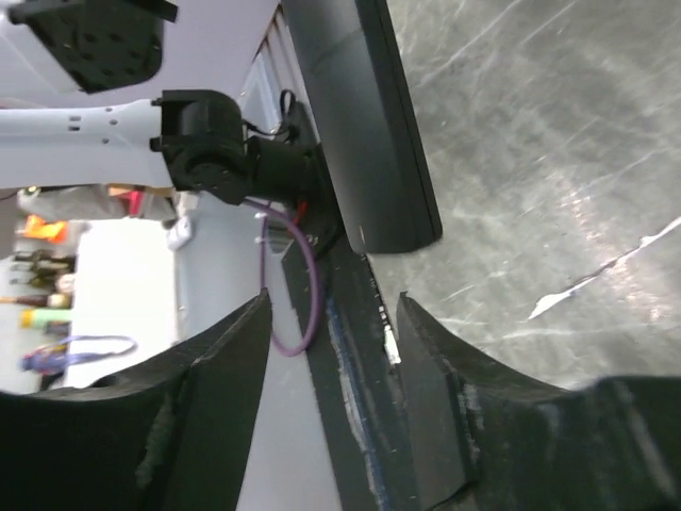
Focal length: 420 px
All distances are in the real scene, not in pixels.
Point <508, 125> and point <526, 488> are 244mm apart.
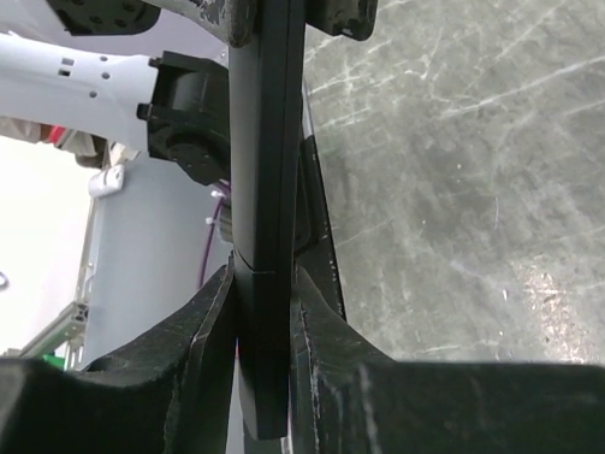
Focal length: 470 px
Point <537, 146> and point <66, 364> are 740mm apart.
